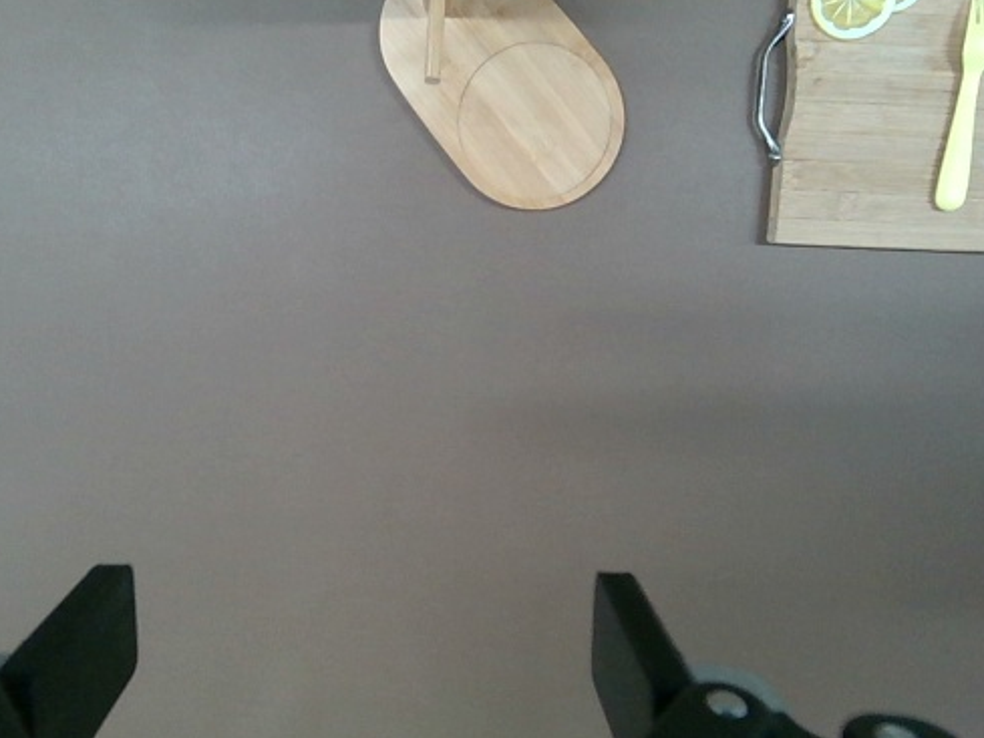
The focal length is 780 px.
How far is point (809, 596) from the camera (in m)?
0.659
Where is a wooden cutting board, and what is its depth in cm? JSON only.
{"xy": [866, 101], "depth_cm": 59.2}
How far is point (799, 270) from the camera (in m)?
0.623
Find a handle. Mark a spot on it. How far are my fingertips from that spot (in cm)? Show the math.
Where the fingertips would meet: at (365, 615), depth ≈ 16.4 cm
Handle: at (956, 165), depth ≈ 59.2 cm
Forward = object depth - fingertip depth = 59.2 - 16.4 = 42.8 cm
Right of the fingertips ≈ 42.6 cm
Down from the fingertips ≈ -18.1 cm
Straight-line distance = sqrt(forward^2 + right^2 + down^2) = sqrt(42.8^2 + 42.6^2 + (-18.1)^2) = 63.0 cm
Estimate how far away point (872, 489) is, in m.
0.647
